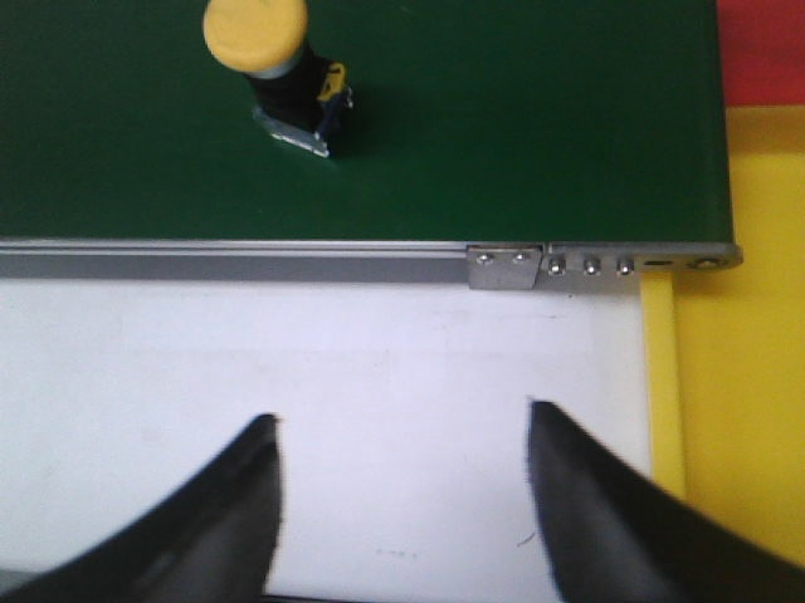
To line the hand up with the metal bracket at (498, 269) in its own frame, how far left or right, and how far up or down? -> 43 millimetres right; 24 millimetres down
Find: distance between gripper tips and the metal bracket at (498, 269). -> 185 millimetres
